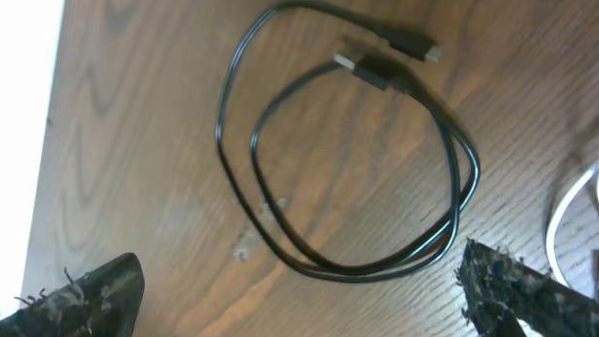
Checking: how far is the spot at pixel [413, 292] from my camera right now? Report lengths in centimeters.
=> 20.5
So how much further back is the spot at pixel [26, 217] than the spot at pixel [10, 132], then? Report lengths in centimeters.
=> 11.6
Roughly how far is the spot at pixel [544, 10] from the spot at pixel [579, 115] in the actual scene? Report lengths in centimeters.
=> 5.0
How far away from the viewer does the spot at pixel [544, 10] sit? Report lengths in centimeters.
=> 14.2
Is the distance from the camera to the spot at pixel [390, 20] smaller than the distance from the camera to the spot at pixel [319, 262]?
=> yes
